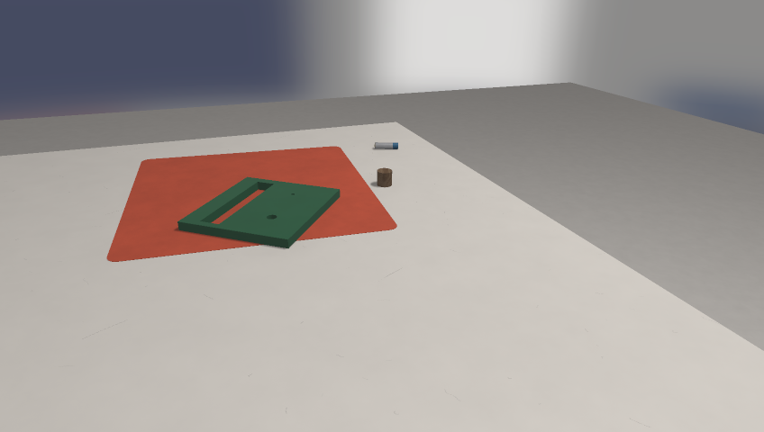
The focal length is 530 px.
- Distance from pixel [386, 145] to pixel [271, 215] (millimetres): 413 millimetres
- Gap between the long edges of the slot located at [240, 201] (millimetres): 31 millimetres
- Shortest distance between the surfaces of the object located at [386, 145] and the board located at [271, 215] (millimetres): 271 millimetres
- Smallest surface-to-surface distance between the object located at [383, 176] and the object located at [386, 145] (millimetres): 192 millimetres
